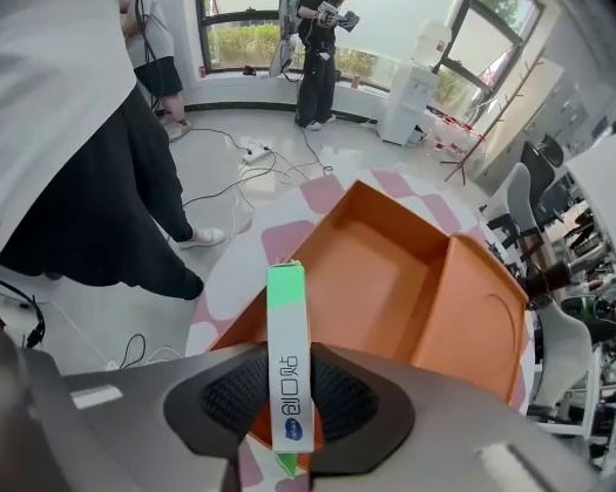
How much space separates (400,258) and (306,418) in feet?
0.65

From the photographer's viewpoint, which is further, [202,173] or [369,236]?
[202,173]

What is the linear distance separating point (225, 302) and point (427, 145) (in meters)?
2.57

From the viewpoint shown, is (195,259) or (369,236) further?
(195,259)

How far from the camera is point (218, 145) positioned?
1374mm

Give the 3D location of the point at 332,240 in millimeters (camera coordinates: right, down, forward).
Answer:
(29, -6, 211)

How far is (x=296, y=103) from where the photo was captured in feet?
5.63

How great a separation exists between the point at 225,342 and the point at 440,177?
7.605 feet

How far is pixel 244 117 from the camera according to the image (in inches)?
65.14

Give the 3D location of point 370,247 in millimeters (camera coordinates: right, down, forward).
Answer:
(77, 2, 214)

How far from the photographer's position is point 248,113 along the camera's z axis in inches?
67.53

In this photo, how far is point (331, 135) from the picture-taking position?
165.4cm

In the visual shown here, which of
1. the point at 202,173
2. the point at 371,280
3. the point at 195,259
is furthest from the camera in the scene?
the point at 202,173

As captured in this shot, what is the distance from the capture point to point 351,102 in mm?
1684

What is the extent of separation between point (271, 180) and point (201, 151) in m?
0.77

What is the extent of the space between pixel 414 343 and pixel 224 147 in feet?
5.82

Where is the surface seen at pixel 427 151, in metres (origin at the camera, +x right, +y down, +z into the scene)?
(1.467, -1.164, 1.847)

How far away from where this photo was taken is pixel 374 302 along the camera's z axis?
18.1 cm

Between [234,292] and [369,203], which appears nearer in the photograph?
[234,292]

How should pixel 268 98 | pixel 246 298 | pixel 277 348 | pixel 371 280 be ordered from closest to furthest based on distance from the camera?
pixel 277 348 → pixel 246 298 → pixel 371 280 → pixel 268 98

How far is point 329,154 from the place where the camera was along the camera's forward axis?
1485mm

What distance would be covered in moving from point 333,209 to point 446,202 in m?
0.28

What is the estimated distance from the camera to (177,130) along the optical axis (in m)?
1.40
